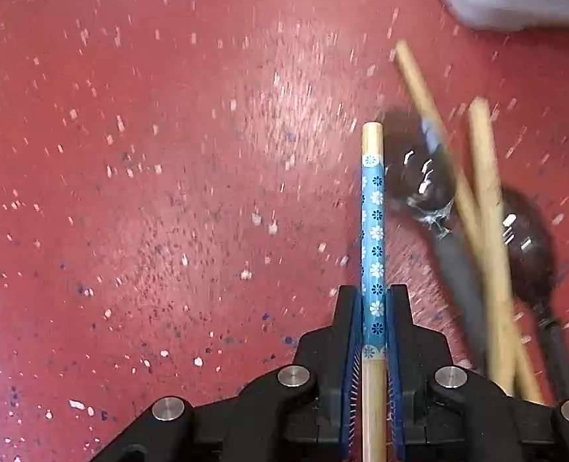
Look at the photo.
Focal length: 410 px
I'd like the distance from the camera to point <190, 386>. 14.2 centimetres.
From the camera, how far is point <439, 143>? 16.1 centimetres.
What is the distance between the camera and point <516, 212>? 15.1 centimetres.
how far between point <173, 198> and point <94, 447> 11.1 centimetres.
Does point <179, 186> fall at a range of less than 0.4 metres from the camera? Yep.
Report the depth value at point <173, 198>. 17.1 centimetres.
